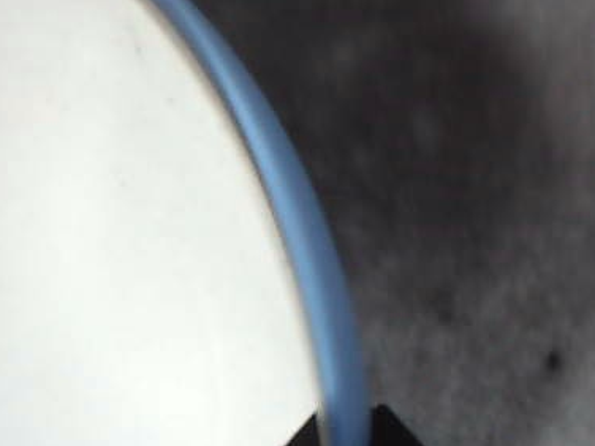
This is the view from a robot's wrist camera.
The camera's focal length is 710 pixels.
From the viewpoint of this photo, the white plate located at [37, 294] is 17.7 cm away.
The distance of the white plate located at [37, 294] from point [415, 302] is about 9.1 cm.
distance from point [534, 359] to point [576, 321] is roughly 1.2 cm
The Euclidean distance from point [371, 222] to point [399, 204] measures 0.8 cm.
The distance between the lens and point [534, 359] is 14.4 cm.
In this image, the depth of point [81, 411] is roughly 17.6 cm.
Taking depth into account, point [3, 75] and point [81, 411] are 8.0 cm apart.
